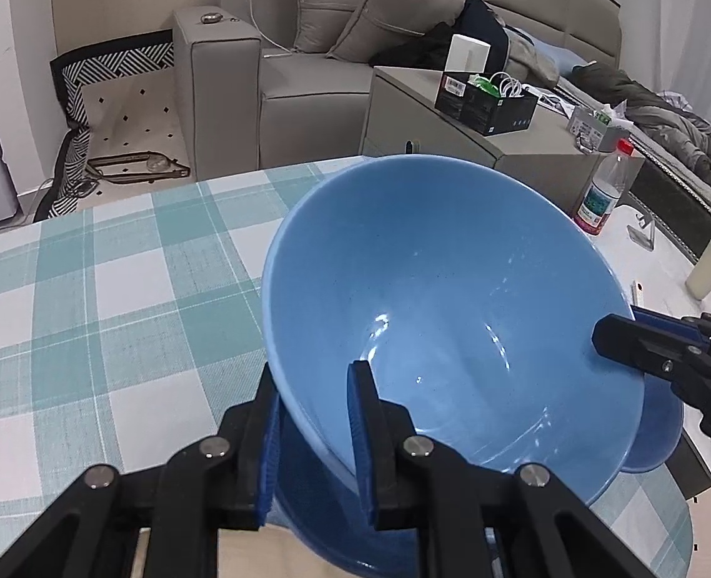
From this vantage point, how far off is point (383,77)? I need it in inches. That's 30.1 in.
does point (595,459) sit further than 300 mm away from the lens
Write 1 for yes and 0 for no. 0
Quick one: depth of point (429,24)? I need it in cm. It's about 111.3 cm away.
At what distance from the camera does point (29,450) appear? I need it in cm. The depth is 19.3 cm.
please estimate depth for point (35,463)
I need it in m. About 0.189 m from the camera.
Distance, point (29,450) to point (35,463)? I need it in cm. I'd say 1.3 cm.
